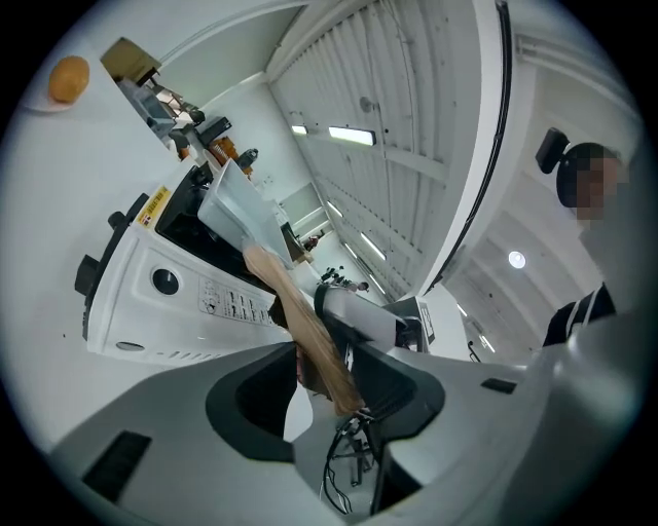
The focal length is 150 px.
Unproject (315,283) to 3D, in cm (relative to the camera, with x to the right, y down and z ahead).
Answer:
(-50.2, 74.7, 551.1)

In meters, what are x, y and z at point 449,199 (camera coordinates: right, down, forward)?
(1.277, -0.663, 1.332)

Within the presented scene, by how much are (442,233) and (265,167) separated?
579.2 centimetres

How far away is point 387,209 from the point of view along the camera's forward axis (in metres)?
3.146

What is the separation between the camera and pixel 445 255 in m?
2.315

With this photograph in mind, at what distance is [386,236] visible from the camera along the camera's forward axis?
3941mm

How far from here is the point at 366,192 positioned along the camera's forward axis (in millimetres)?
3488

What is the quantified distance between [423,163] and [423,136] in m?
0.328

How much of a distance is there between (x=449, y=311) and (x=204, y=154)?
7735 mm

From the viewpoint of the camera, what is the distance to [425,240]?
2.553 metres

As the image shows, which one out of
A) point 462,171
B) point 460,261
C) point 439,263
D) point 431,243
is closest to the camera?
point 462,171

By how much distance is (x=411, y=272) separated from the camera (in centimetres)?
384.4

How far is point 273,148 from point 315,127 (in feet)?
6.776

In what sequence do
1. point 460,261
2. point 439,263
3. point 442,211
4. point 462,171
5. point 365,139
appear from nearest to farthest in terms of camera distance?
point 462,171, point 442,211, point 365,139, point 439,263, point 460,261

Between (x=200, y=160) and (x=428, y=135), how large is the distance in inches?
134.88

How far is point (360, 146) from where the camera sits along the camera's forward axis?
7.347 feet

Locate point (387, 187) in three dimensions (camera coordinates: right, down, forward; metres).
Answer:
(1.086, -1.407, 2.641)

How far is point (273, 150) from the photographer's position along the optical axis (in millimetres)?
4607

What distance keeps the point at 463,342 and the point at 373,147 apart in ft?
19.508

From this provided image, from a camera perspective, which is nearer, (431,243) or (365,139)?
(365,139)

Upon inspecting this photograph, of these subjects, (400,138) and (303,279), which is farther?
(303,279)

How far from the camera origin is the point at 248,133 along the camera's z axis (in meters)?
3.831

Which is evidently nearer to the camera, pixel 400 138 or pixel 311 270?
pixel 400 138
